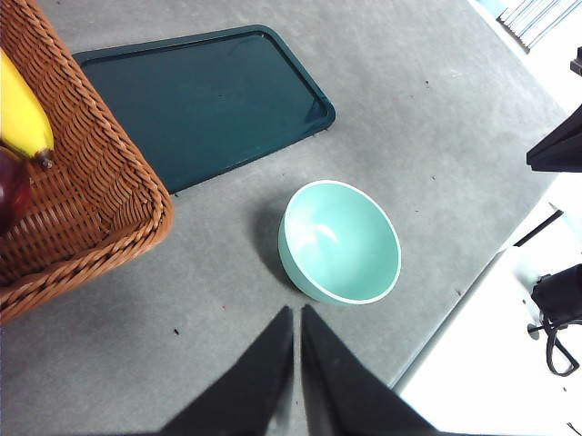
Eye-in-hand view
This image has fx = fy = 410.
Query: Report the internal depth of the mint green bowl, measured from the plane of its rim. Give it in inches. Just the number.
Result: 2
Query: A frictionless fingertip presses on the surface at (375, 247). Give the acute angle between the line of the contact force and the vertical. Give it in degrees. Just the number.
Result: 55
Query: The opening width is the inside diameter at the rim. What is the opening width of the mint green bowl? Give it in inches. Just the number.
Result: 5
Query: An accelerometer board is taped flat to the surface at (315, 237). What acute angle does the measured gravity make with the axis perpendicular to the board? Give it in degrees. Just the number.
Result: 2
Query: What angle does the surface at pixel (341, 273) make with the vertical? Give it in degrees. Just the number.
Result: 64
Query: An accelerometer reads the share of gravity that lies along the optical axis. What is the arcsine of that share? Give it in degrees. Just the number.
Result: 52
